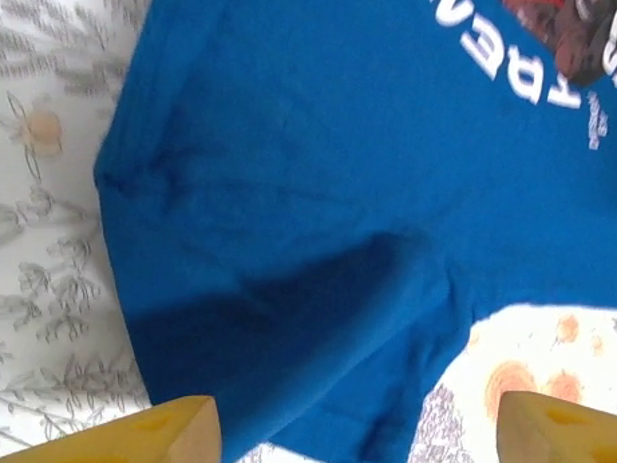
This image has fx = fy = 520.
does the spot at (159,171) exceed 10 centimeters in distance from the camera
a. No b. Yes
b
